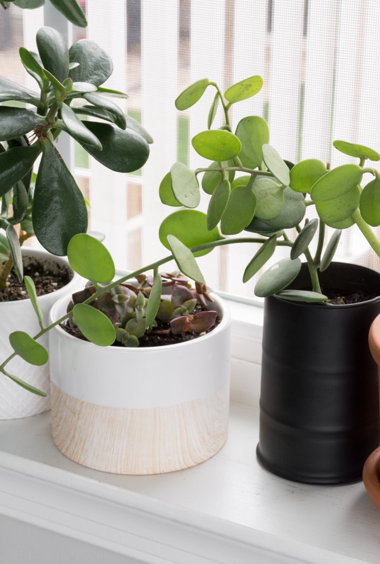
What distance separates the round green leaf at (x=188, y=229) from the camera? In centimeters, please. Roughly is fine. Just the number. 73
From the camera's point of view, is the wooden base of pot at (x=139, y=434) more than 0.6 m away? Yes.
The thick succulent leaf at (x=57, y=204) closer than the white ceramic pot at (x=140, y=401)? Yes.
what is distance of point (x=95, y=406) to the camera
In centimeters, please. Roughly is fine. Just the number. 78
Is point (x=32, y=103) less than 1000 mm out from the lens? Yes.
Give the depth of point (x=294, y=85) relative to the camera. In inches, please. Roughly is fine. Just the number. 34
